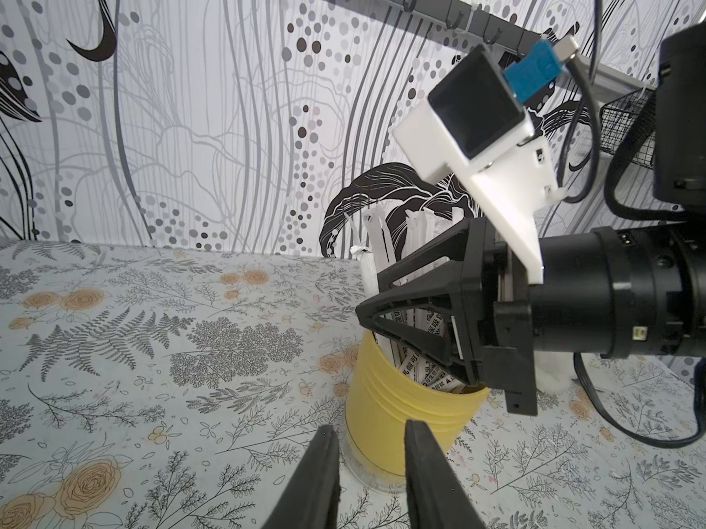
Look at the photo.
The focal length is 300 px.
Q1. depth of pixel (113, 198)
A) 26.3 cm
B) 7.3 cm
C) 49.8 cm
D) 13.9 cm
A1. C

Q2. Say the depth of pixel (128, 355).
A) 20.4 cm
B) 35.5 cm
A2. B

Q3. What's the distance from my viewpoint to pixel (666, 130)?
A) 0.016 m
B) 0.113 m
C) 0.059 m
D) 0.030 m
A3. B

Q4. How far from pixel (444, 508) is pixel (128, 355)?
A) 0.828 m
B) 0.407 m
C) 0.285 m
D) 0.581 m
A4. B

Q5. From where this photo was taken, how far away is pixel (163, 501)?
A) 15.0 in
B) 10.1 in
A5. B

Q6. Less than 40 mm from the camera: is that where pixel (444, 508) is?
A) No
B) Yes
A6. A

